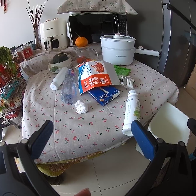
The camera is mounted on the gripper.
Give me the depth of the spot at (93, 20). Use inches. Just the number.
19.1
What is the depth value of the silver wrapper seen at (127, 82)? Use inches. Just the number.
15.2
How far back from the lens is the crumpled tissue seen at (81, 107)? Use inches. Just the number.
11.8
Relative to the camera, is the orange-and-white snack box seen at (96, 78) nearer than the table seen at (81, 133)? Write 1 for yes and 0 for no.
0
